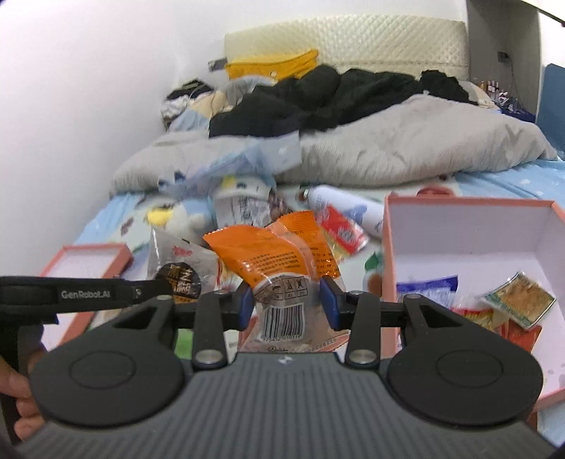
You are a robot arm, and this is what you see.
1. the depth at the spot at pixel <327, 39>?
148.8 cm
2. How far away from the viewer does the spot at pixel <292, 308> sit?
13.1 cm
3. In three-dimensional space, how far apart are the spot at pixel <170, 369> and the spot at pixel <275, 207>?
43.3 cm
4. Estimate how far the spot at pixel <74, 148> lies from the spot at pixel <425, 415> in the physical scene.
152.9 cm
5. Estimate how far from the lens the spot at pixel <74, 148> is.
98.5 cm
